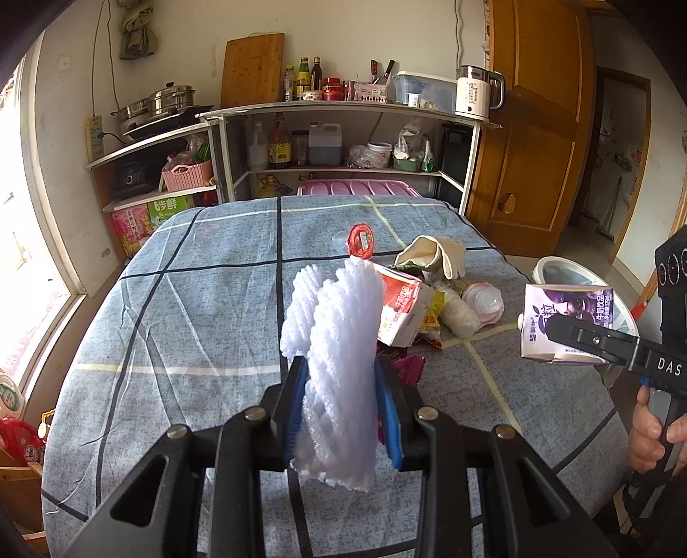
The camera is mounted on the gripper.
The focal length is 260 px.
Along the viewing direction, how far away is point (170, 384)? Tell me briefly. 181 millimetres or so.
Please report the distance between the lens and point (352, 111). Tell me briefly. 1119 millimetres or so.
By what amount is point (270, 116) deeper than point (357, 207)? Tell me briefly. Around 560 millimetres, I think.
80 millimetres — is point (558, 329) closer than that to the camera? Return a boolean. false
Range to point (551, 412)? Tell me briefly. Maybe 159 millimetres.
